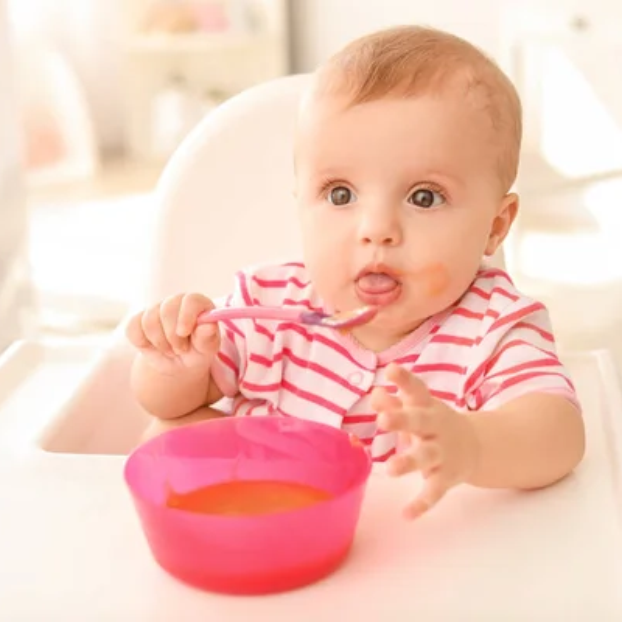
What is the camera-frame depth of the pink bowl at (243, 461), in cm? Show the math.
Edges: (124, 474), (369, 474)
Physical size parallel to the image plane ≈ 11.1 cm
Apparent size = 369 − 124 = 245 px
Focal length ≈ 2210 px
Distance from the camera = focal length × physical size ÷ apparent size = 2210 × 11.1 ÷ 245 = 100.1 cm
